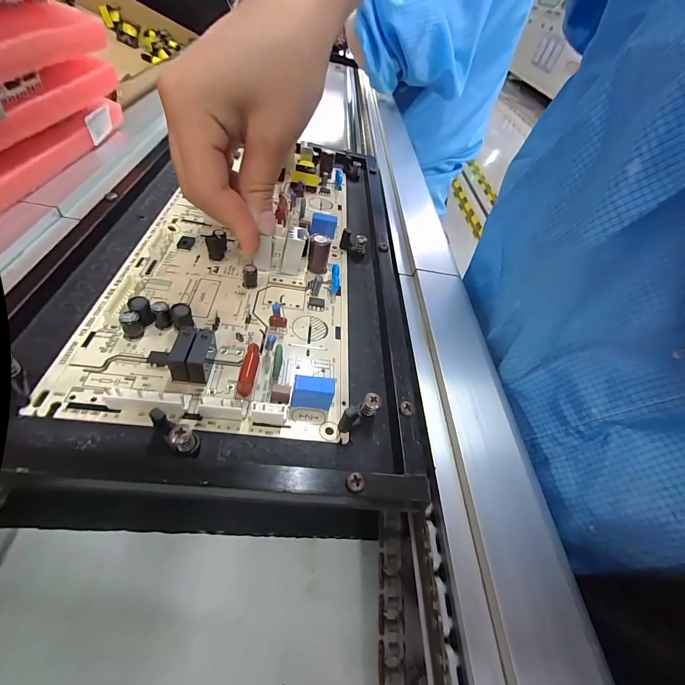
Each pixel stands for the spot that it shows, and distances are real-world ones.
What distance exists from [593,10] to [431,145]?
49.8 cm

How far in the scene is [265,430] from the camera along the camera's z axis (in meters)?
0.147

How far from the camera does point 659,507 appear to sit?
136 mm

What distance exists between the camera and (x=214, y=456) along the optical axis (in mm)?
136

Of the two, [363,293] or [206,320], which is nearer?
[206,320]

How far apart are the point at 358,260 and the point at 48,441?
0.639ft

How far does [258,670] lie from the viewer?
176 mm

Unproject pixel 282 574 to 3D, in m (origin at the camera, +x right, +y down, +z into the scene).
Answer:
(-0.036, 0.141, 0.207)

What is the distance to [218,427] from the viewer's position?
0.471ft

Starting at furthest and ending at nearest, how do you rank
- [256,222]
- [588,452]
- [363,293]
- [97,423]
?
[363,293] > [256,222] > [588,452] > [97,423]

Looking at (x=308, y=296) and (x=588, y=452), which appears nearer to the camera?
(x=588, y=452)

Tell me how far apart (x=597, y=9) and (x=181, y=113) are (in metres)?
0.249

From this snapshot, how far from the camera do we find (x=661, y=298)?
14.0cm

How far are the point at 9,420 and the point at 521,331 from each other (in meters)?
0.232

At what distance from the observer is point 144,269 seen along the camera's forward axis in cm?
19.6

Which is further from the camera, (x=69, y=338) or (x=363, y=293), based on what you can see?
(x=363, y=293)

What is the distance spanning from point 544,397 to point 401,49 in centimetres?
52.5

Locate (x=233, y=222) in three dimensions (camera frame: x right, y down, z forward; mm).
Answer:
(-58, -64, 181)

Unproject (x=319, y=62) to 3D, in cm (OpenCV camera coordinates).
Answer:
(-1.1, -13.4, 16.3)

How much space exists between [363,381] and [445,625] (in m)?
0.100

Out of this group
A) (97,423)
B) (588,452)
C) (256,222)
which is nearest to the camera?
(97,423)

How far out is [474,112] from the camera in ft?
2.070

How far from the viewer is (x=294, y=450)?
0.144 meters
